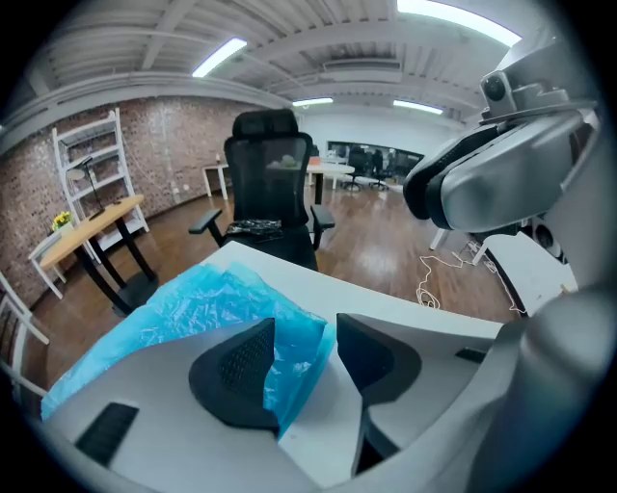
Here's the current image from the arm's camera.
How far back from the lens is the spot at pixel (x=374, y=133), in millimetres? 3950 mm
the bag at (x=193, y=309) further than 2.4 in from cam Yes
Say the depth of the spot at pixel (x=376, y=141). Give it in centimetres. 406.6 cm
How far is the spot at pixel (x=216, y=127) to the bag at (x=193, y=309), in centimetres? 426.8 cm
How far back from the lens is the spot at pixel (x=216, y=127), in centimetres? 261.4 cm
